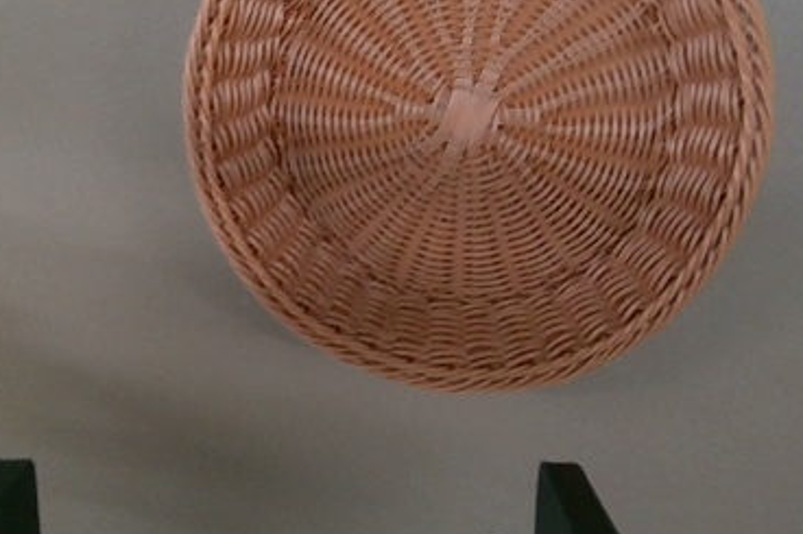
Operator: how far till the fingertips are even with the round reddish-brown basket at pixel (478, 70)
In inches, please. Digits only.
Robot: 12.5
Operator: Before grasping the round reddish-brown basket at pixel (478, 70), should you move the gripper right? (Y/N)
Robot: Y
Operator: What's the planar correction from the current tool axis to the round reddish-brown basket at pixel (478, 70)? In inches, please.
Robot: right 3.2, up 2.9
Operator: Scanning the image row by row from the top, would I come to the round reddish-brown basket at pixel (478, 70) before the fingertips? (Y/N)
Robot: Y
